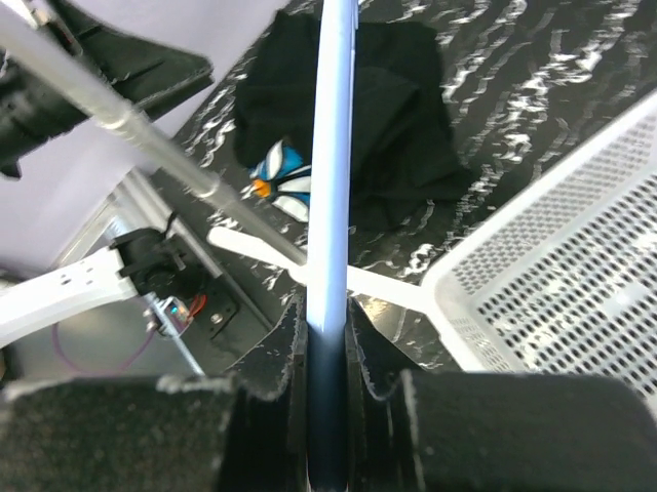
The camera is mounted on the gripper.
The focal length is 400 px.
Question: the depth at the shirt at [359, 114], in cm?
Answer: 45.5 cm.

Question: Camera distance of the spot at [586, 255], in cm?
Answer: 45.8 cm.

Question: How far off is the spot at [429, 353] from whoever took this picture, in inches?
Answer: 19.7 in.

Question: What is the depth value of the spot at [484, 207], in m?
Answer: 0.524 m.

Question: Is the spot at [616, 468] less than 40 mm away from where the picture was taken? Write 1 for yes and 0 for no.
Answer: 1

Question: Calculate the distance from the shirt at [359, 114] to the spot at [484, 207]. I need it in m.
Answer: 0.205 m.

